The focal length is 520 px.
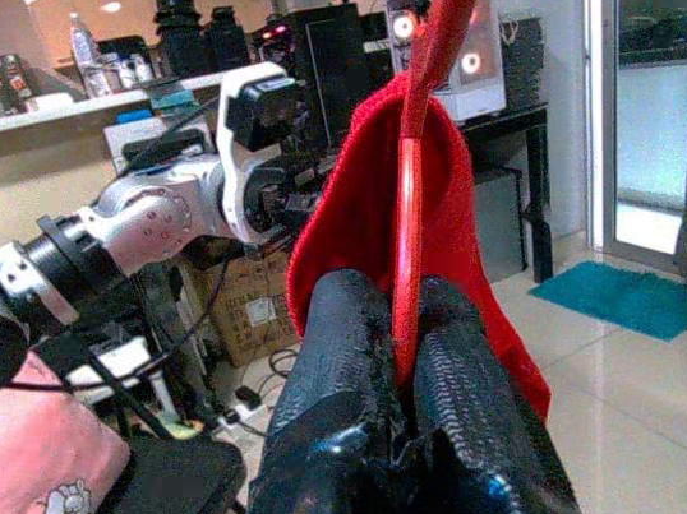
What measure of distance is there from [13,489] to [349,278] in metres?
0.883

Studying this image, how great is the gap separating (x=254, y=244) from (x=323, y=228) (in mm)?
266

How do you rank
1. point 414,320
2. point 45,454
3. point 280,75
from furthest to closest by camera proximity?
point 45,454, point 280,75, point 414,320

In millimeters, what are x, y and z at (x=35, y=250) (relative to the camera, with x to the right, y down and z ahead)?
(-206, -4, 343)

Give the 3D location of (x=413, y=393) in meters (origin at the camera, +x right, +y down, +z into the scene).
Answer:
(0.009, 0.018, 0.066)

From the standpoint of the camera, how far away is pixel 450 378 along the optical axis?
63 mm

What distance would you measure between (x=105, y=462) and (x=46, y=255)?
0.670 meters

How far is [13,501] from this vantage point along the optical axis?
74.7 centimetres

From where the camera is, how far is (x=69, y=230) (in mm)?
347

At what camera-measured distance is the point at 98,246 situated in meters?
0.348

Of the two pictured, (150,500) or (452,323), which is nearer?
(452,323)

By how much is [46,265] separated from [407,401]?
34.1 cm

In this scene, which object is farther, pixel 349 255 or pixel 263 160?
pixel 263 160

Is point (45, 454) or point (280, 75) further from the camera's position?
point (45, 454)

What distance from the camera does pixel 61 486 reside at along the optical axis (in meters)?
0.798

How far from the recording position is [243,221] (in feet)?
1.181

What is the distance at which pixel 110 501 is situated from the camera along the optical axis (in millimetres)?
891

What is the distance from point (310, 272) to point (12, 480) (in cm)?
84.9

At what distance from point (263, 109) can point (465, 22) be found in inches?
10.61

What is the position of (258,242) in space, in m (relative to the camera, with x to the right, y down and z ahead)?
(-0.062, -0.010, 0.371)

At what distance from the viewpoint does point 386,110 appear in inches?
3.97

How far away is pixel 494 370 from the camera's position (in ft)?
0.214

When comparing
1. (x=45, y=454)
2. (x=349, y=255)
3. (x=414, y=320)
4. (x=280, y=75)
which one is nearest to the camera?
(x=414, y=320)
